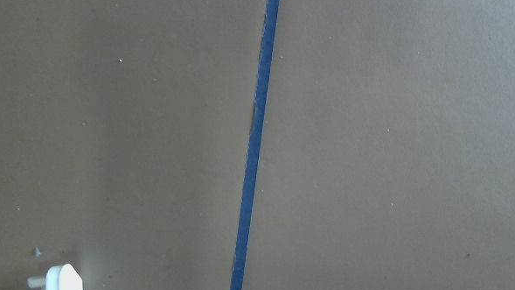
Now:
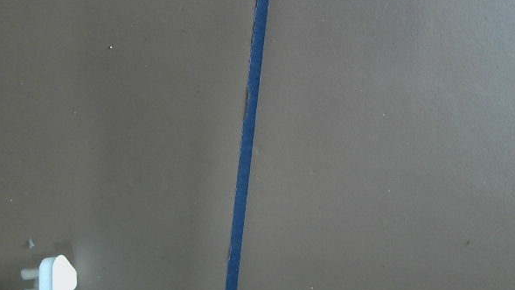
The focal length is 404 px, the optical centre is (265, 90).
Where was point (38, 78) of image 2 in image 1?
[47, 89]
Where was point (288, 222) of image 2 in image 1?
[292, 234]
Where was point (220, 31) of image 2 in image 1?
[229, 47]
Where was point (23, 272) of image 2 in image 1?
[29, 280]
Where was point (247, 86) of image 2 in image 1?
[255, 100]
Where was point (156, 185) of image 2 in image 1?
[163, 196]
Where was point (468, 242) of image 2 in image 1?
[468, 255]
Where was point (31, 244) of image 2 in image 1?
[38, 253]
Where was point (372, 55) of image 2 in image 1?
[377, 72]
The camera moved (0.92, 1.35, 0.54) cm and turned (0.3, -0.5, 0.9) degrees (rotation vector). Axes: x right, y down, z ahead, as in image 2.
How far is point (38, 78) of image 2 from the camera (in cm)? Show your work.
In image 1: (47, 89)
Lens distortion: small
Without the rotation = (47, 89) rotated by (-0.3, 0.5, -0.9) degrees = (52, 94)
Disparity in y = 94 − 78 = 16 px
Pixels from centre = 94 − 90 = 4 px
Depth = (focal length × move down − pixels from centre × move ahead) ÷ disparity = (404 × 1.35 − 4 × 0.54) ÷ 16 = (545.4 − 2.16) ÷ 16 = 543.24 ÷ 16 = 34.0 cm
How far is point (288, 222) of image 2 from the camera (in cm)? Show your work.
In image 1: (292, 234)
Lens distortion: small
Without the rotation = (292, 234) rotated by (-0.3, 0.5, -0.9) degrees = (298, 236)
Disparity in y = 236 − 222 = 14 px
Pixels from centre = 236 − 90 = 146 px
Depth = (focal length × move down − pixels from centre × move ahead) ÷ disparity = (404 × 1.35 − 146 × 0.54) ÷ 14 = (545.4 − 78.84) ÷ 14 = 466.56 ÷ 14 = 33.3 cm
